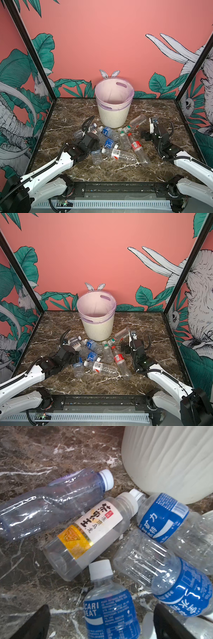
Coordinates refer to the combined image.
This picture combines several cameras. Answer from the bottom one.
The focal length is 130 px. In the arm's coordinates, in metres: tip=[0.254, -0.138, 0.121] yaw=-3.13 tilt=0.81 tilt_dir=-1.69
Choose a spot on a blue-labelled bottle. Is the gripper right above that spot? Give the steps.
Blue-labelled bottle: pixel (111, 615)
Where the gripper would land: (92, 602)
Offset right in the image: about 0.020 m
Offset up in the image: about -0.011 m
Image right, in the arm's axes = (cos(yaw), sin(yaw)) = (cos(-3.13), sin(-3.13)) = (-1.000, -0.012)
Image up, in the arm's axes = (-sin(yaw), cos(yaw)) = (0.012, -1.000)
Move = offset right * image right + offset up * image up = 0.020 * (-1.000, -0.012) + (-0.011) * (0.012, -1.000) = (-0.020, 0.011) m
Goal = tip + move = (0.254, -0.138) + (-0.020, 0.011) = (0.234, -0.127) m
Distance to move = sqrt((-0.020)^2 + 0.011^2) = 0.023 m
Lined up (within 0.02 m)? 0.023 >= 0.02, so no
